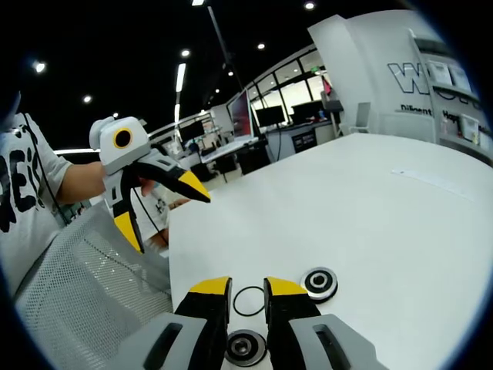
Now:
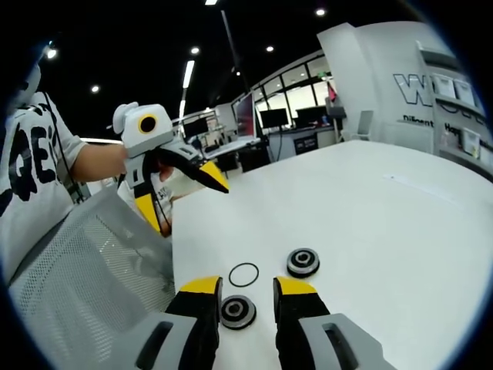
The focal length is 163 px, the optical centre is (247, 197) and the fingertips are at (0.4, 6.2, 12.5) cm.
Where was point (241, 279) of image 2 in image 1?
[247, 307]
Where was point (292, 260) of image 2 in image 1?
[306, 283]
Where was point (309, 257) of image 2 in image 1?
[325, 279]
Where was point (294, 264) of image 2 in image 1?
[309, 288]
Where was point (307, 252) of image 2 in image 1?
[323, 272]
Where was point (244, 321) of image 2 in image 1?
[254, 360]
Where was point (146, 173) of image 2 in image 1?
[125, 189]
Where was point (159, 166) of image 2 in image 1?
[139, 180]
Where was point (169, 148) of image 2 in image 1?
[146, 161]
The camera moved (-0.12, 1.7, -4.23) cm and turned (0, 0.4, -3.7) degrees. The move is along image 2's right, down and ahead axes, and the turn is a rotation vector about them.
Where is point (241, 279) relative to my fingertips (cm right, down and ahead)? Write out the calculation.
Match in image 1: (247, 307)
Lens distortion: too large to triangulate
Depth ≈ 20.3 cm
Right of the camera ≈ -0.8 cm
Down from the camera ≈ 11.3 cm
From the fingertips = (right, down, depth) − fingertips = (-0.8, 11.3, 20.3) − (0.4, 6.2, 12.5) = (-1.2, 5.1, 7.8) cm
Is that point where the fingertips would close? no
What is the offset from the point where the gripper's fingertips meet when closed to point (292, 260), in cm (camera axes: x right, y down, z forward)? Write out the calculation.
Match in image 1: (306, 283)
Lens distortion: too large to triangulate
Depth ≈ 19.2 cm
Right of the camera ≈ 5.7 cm
Down from the camera ≈ 8.0 cm
From the fingertips = (right, down, depth) − fingertips = (5.7, 8.0, 19.2) − (0.4, 6.2, 12.5) = (5.3, 1.8, 6.7) cm
Is that point where the fingertips would close? no
